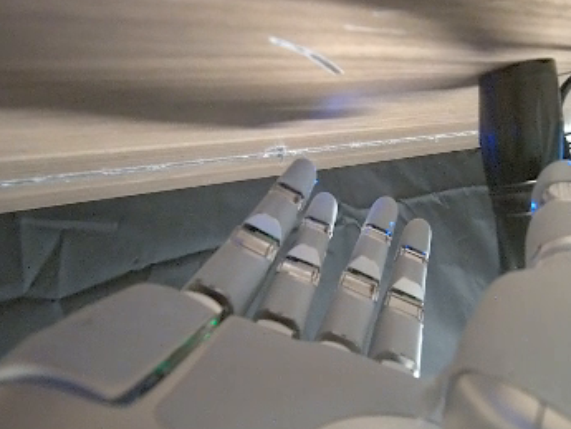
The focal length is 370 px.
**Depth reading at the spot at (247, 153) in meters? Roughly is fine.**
About 0.29 meters

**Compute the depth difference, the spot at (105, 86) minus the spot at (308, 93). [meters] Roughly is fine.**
About -0.03 meters

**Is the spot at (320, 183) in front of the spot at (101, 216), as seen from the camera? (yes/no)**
No

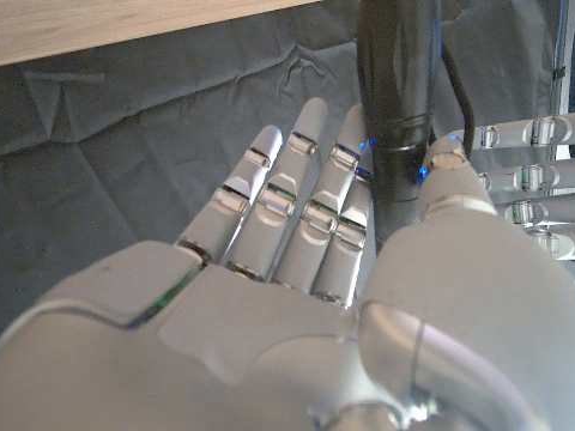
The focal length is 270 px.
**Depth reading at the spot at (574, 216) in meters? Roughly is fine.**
About 0.16 meters

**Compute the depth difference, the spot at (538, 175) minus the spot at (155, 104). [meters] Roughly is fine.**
About -0.29 meters

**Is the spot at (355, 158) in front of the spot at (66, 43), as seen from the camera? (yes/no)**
Yes

